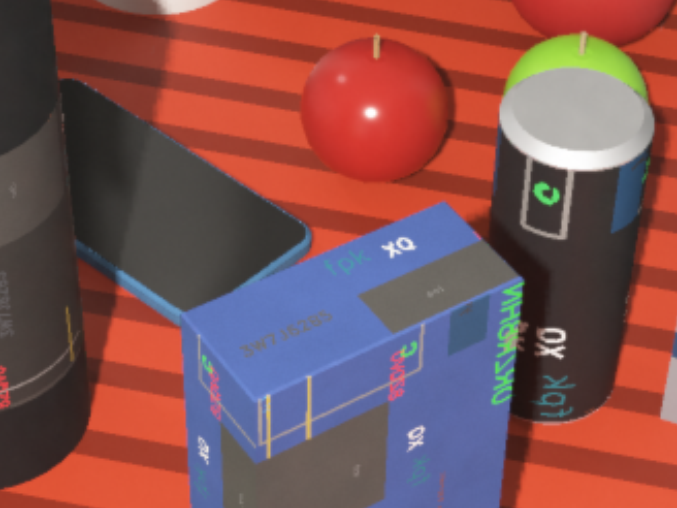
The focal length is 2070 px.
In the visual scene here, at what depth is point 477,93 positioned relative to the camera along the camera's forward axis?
91.2 cm

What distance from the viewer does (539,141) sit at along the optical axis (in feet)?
2.24

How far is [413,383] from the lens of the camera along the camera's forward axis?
1.884ft

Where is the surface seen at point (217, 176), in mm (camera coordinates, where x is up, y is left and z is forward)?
(32, 49, 857)

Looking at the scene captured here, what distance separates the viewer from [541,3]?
900 mm

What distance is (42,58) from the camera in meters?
0.64

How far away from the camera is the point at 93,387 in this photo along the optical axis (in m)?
0.78

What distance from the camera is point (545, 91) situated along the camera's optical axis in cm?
70.1

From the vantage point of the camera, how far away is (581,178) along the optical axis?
0.68 m

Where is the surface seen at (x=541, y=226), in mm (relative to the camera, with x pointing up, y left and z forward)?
(10, -69, 700)

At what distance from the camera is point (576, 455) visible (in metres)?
0.76
